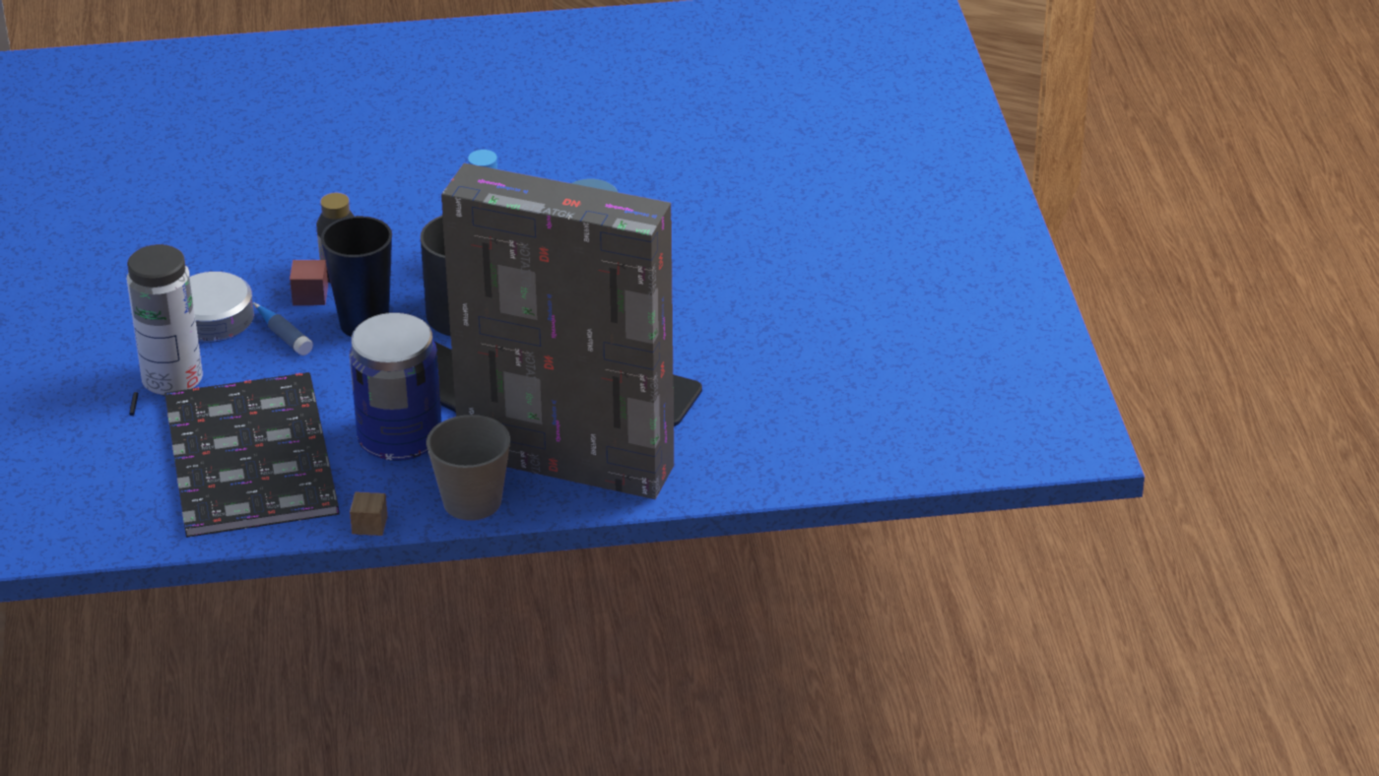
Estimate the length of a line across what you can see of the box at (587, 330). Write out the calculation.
Physical span ≈ 21.8 cm
Edge pixels: (450, 332), (671, 330)
Span in pixels = √((671 - 450)² + (332 - 330)²) = 221 px
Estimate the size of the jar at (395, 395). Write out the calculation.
Physical span ≈ 14.6 cm
Edge pixels: (389, 313), (401, 460)
Span in pixels = √((401 - 389)² + (460 - 313)²) = 147 px
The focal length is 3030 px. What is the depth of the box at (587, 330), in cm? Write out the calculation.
Distance = focal length × physical span / span in pixels = 3030 × 21.8 / 221 = 298.9 cm
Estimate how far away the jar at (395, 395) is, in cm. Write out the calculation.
Distance = focal length × physical span / span in pixels = 3030 × 14.6 / 147 = 300.9 cm
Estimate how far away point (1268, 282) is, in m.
4.300
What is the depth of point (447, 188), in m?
2.816
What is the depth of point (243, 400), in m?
3.059
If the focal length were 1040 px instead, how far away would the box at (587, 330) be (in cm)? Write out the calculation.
Distance = focal length × physical span / span in pixels = 1040 × 21.8 / 221 = 102.6 cm
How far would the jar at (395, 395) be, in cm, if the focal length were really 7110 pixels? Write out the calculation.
Distance = focal length × physical span / span in pixels = 7110 × 14.6 / 147 = 706.2 cm
